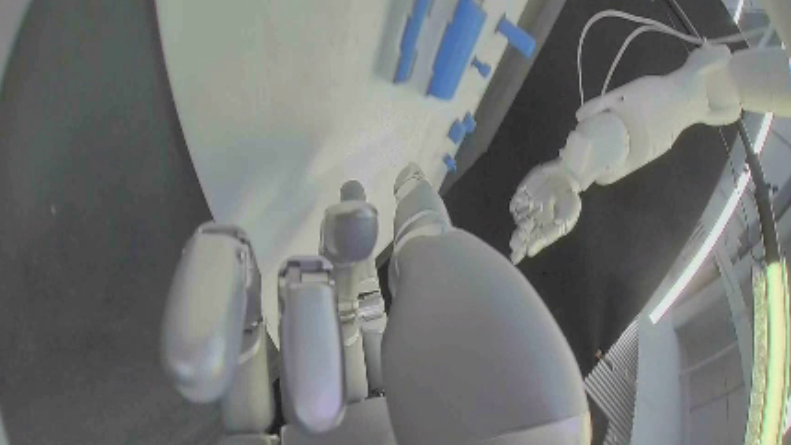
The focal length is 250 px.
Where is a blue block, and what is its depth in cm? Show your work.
Pixel: (455, 50)
Edge pixels: (438, 95), (474, 1)
Size in the image = √((474 − 438)² + (95 − 1)²) = 101 px
Actual size ≈ 6.0 cm
Depth = focal length × actual size / size in the image = 250 × 6.0 / 101 = 14.9 cm
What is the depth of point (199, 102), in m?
0.07
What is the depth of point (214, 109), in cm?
7.2
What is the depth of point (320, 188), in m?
0.17
